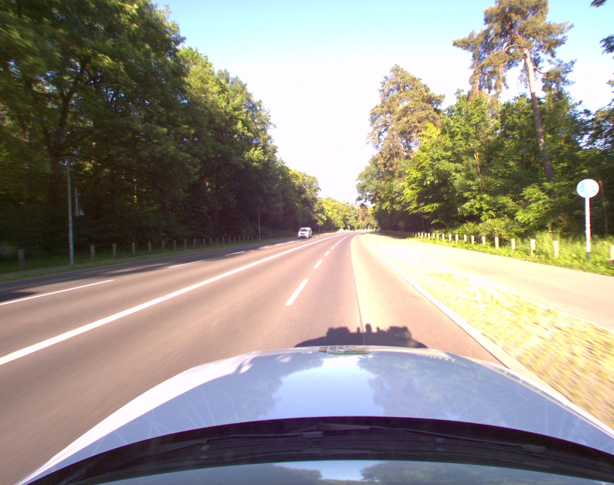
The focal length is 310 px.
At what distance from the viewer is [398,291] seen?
7.30 meters

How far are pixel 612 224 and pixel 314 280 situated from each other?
15.8m

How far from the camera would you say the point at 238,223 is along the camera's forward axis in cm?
4543

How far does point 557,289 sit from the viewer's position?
260 inches

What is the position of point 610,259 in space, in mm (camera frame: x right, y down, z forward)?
(9284, 516, 8542)

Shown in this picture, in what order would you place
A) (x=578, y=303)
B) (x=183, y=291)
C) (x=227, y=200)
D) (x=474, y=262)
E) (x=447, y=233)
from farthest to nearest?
(x=227, y=200), (x=447, y=233), (x=474, y=262), (x=183, y=291), (x=578, y=303)

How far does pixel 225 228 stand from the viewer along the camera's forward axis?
4286 cm

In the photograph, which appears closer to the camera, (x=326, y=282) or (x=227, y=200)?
(x=326, y=282)

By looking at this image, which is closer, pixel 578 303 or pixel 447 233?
pixel 578 303

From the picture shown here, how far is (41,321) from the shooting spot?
5.89 meters

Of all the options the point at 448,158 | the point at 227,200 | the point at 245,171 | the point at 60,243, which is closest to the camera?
the point at 60,243

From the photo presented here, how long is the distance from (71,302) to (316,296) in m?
5.28

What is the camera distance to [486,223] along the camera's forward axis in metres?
18.9

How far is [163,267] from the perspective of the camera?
13199mm

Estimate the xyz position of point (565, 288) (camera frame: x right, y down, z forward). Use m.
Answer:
(6.03, 1.07, 6.64)

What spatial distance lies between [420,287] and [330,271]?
4.02 meters

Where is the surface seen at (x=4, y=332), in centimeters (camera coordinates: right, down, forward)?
(-450, 132, 525)

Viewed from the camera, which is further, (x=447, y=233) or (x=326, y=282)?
(x=447, y=233)

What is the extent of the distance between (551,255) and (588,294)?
20.4 feet

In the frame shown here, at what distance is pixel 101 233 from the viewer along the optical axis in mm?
25302

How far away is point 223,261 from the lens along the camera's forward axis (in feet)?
50.0

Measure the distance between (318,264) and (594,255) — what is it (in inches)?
396

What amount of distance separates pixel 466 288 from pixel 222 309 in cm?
546
